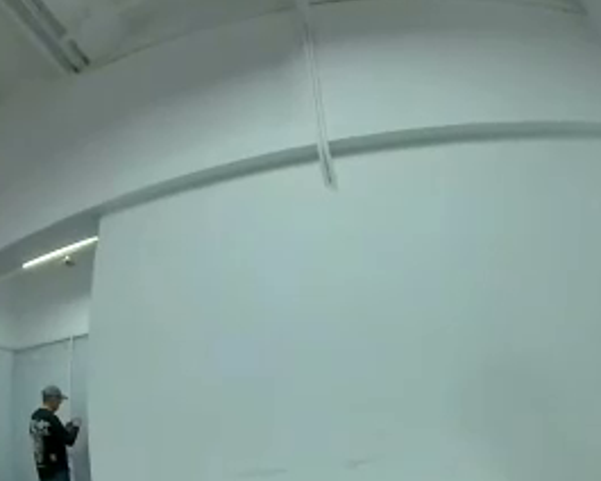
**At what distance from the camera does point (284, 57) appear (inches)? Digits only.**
62.8

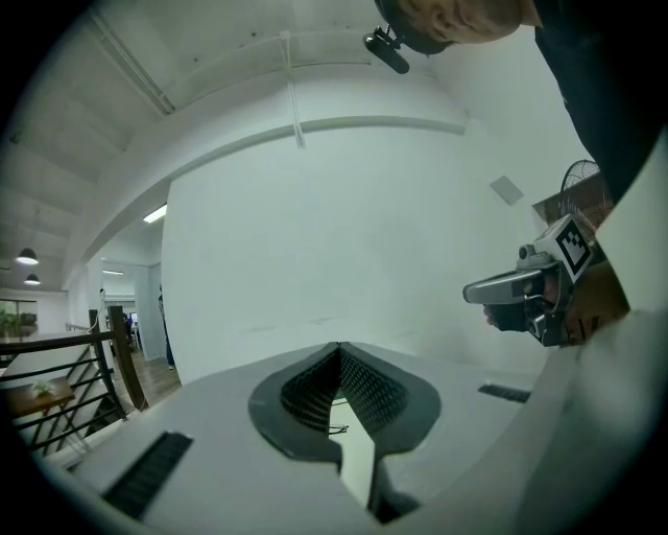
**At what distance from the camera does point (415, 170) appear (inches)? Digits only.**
29.9

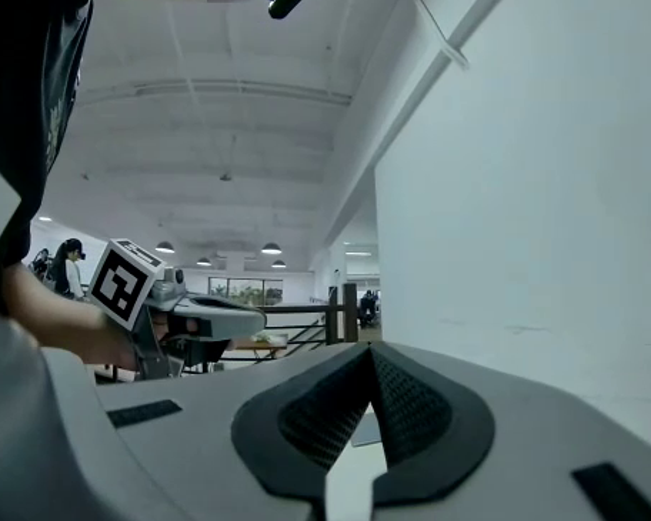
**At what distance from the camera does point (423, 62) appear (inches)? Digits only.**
27.2

